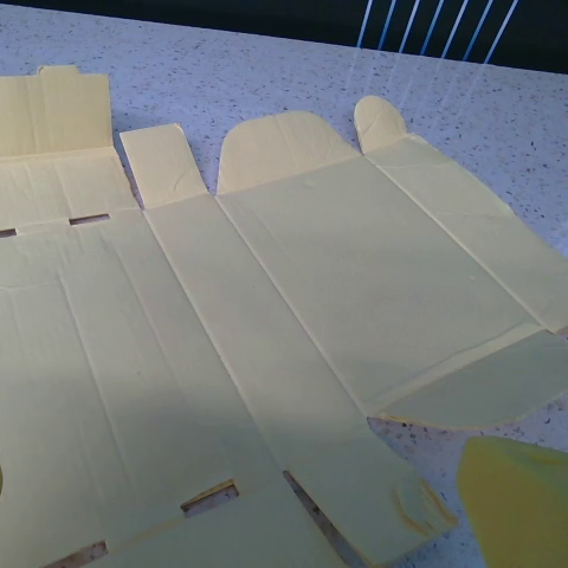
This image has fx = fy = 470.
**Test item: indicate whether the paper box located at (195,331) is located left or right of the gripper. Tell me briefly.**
Left, judging by the image.

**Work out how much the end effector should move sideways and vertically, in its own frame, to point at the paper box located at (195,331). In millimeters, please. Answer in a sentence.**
You'd move 12 mm to the left and 32 mm down.

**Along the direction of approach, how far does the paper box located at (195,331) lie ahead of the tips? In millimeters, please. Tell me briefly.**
About 102 mm, forward only.

